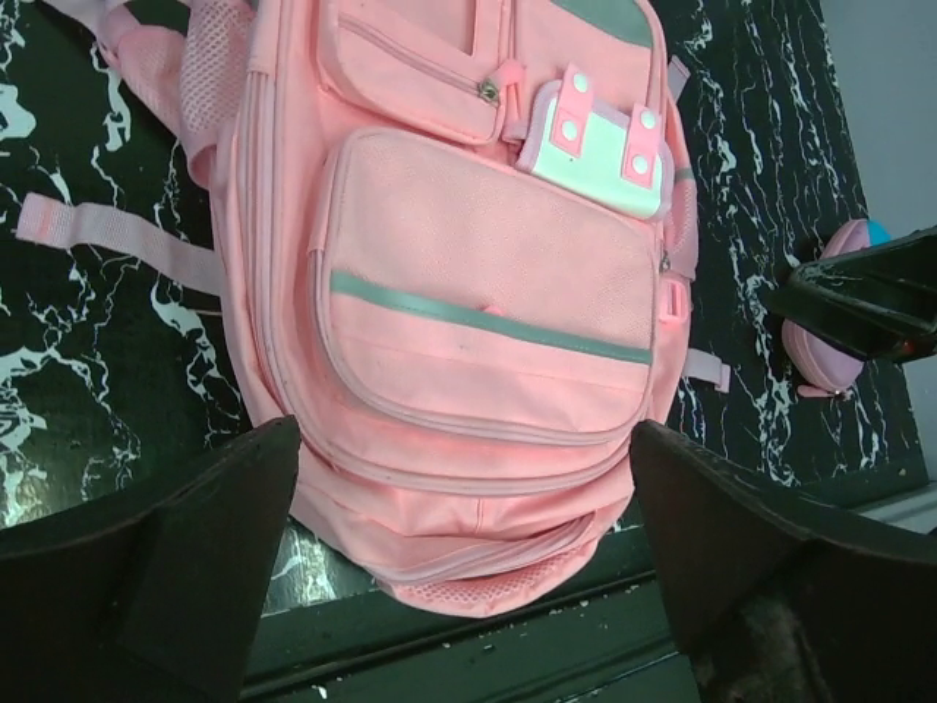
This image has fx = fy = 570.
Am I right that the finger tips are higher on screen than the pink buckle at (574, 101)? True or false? False.
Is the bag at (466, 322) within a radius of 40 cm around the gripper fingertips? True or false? True
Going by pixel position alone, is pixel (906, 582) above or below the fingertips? Pixel (906, 582) appears below the fingertips in the shot.
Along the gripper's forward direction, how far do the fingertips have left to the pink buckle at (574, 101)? That'd be 26.6 cm.
